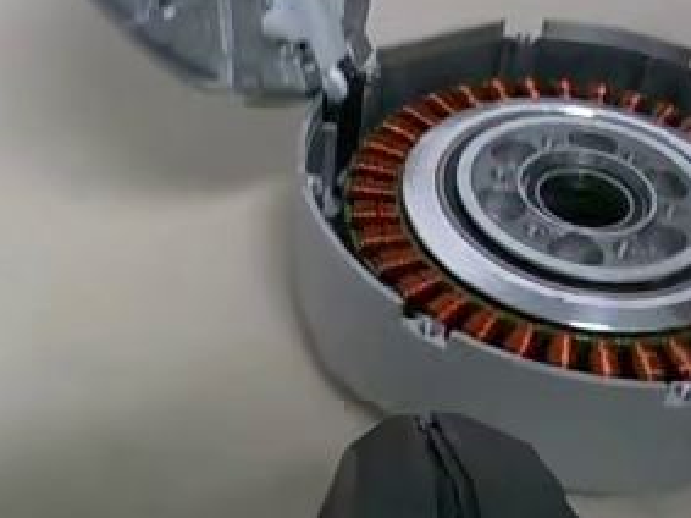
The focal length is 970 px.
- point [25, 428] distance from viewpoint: 0.15 metres
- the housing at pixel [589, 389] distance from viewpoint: 0.12 metres
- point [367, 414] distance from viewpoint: 0.15 metres
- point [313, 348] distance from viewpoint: 0.16 metres
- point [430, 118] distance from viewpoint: 0.18 metres
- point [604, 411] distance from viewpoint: 0.12 metres
